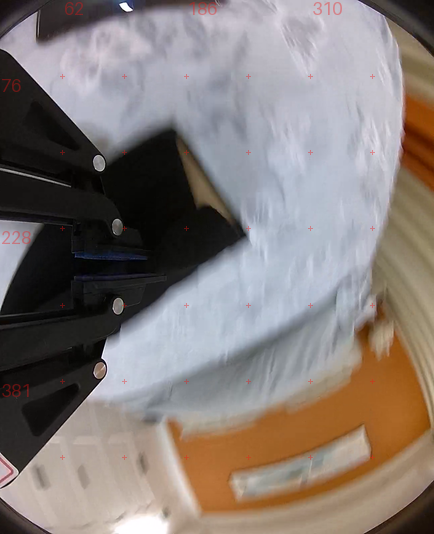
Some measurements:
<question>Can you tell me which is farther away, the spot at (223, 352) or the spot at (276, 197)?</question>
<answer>spot at (223, 352)</answer>
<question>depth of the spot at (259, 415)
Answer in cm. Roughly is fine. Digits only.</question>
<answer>153</answer>
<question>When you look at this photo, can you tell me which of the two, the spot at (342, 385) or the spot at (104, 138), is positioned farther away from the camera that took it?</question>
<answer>spot at (342, 385)</answer>
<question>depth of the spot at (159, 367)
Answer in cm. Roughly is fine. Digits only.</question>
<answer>71</answer>
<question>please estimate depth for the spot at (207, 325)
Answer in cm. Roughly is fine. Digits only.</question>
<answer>52</answer>
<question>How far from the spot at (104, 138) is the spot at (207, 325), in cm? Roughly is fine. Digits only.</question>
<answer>47</answer>
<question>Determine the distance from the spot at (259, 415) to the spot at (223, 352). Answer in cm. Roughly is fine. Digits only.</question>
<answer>133</answer>
